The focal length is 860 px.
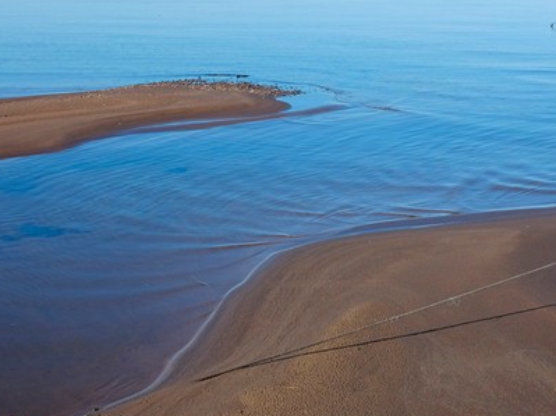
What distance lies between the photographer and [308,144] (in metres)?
16.2

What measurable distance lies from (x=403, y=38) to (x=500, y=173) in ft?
68.9

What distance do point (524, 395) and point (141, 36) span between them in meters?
30.7

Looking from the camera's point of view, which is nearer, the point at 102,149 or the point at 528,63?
the point at 102,149

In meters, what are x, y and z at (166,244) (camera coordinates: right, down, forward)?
(-1.32, 0.44, 10.31)

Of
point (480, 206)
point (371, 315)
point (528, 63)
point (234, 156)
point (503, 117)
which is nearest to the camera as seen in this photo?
point (371, 315)

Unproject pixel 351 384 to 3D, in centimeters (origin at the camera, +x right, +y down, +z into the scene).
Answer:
(54, 130, 621)

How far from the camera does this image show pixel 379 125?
701 inches

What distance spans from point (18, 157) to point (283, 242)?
21.1 ft

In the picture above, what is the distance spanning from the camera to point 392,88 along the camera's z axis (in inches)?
885

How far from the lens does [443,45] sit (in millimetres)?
31747

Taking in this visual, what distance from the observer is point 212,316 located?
313 inches

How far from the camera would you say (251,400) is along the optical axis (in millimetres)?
5998

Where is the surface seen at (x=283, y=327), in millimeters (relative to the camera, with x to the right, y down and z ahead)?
(49, 1049, 7476)

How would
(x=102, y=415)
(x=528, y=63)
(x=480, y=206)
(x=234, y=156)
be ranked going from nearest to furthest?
(x=102, y=415), (x=480, y=206), (x=234, y=156), (x=528, y=63)

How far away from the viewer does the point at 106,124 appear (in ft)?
56.7

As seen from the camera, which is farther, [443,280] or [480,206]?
[480,206]

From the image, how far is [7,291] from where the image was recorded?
8.67 metres

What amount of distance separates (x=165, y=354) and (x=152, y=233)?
3710mm

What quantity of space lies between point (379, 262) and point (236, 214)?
120 inches

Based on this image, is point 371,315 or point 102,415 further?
point 371,315

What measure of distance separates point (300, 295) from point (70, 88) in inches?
628

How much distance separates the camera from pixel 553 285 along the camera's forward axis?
27.3ft
